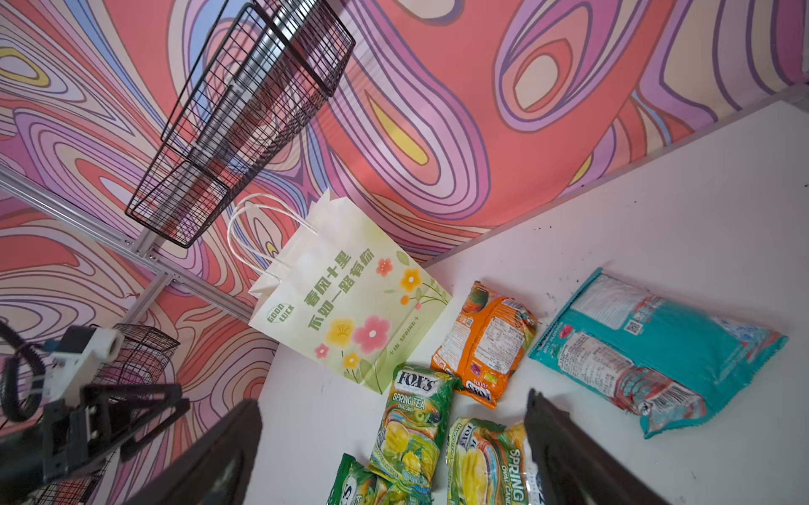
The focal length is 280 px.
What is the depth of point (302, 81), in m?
0.447
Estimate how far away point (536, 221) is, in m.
0.488
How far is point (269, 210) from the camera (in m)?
0.645
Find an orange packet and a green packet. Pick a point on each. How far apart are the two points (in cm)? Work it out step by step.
Orange packet: pixel (487, 341), depth ~ 38.6 cm
Green packet: pixel (411, 434), depth ~ 38.5 cm
Offset in the image plane ~ 15.7 cm
Depth offset = 38.6 - 38.5 = 0.1 cm
Distance = sqrt(offset in the image plane**2 + depth offset**2) = sqrt(15.7**2 + 0.1**2) = 15.7 cm
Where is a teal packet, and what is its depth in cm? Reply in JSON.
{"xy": [667, 358], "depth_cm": 26.1}
